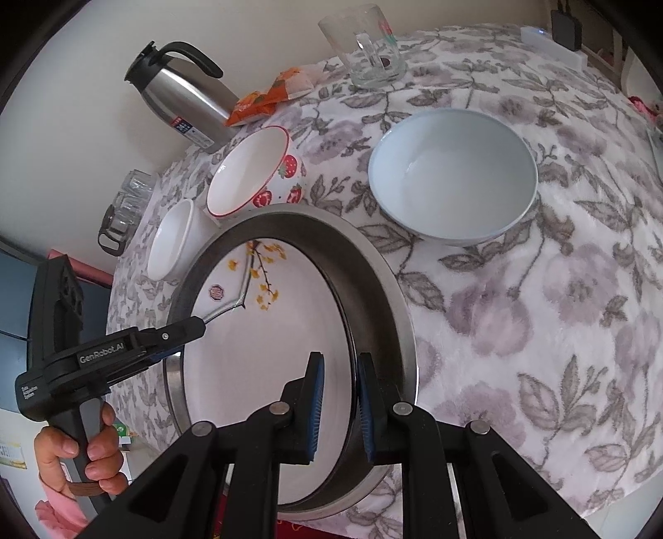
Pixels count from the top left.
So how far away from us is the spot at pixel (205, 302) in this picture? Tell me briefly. Close to 21 cm.
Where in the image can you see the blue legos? The camera can't see the blue legos from here.
